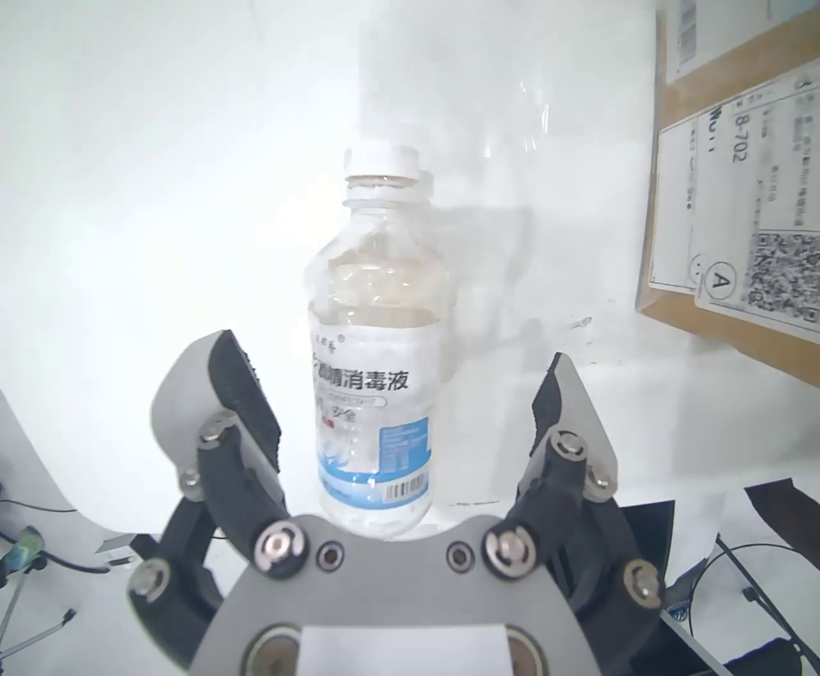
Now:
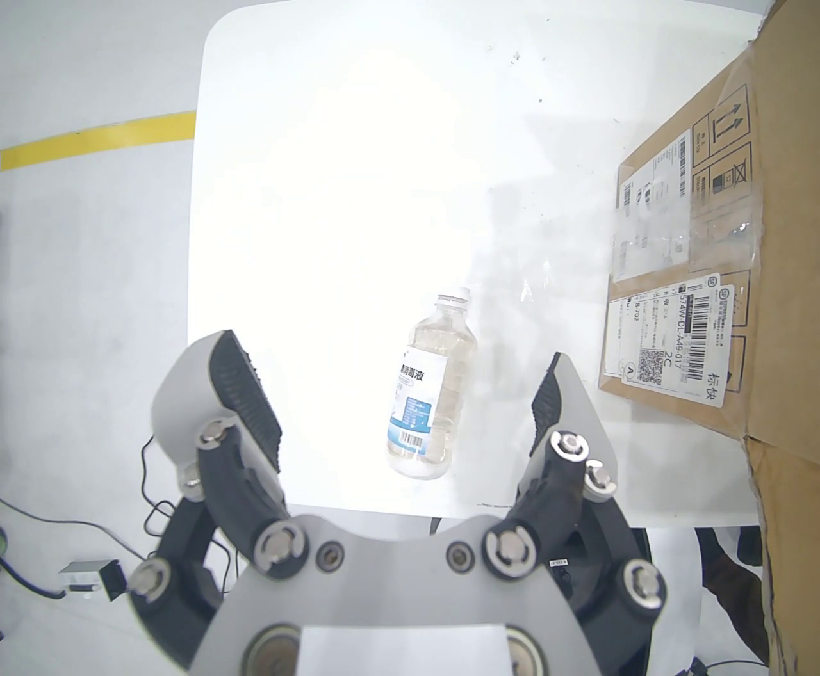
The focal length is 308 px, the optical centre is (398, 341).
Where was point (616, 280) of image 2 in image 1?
[675, 76]
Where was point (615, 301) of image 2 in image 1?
[677, 125]
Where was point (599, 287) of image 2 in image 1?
[638, 103]
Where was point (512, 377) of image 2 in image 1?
[479, 315]
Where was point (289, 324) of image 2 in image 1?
[86, 294]
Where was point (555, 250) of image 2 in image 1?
[538, 29]
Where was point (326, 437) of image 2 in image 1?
hidden
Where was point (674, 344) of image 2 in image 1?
out of view
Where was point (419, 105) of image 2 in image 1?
out of view
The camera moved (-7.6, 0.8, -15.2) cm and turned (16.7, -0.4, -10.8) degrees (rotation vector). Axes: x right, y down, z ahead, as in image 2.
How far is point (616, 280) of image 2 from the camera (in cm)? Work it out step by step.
Match in image 1: (675, 76)
Lens distortion: too large to triangulate
Depth ≈ 30.2 cm
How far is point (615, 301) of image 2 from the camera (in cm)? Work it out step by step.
Match in image 1: (677, 125)
Lens distortion: too large to triangulate
Depth ≈ 29.8 cm
